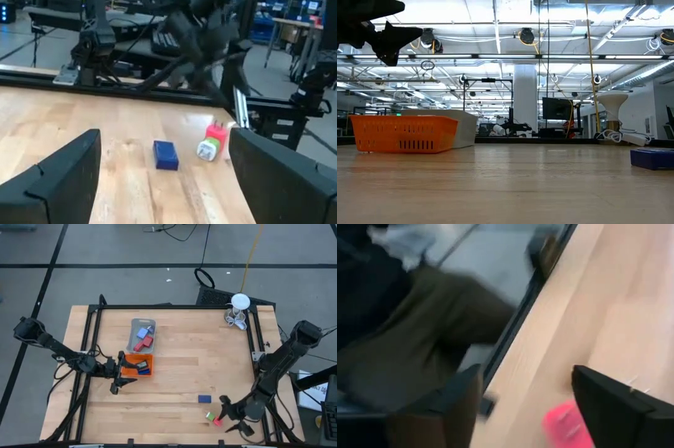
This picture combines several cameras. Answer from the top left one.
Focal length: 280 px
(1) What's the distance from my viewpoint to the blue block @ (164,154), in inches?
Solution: approximately 17.4 in
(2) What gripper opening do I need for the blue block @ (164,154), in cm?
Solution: approximately 3.6 cm
